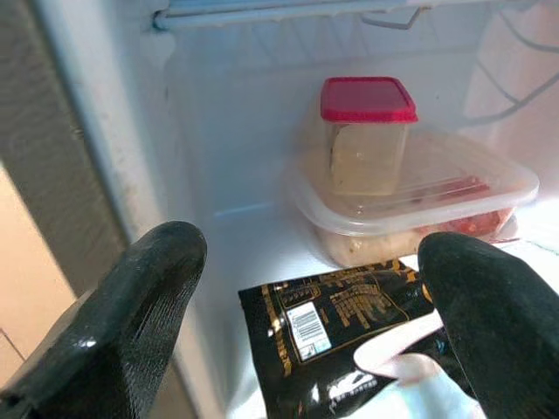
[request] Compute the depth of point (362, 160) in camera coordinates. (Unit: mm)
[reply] 252 millimeters
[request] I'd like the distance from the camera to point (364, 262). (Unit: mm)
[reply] 260 millimeters
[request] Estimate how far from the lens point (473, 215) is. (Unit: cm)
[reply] 25.9 centimeters
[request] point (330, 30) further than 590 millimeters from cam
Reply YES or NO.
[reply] NO
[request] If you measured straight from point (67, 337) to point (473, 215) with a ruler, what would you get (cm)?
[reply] 27.0 centimeters
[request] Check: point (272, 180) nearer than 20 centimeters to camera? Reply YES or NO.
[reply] NO
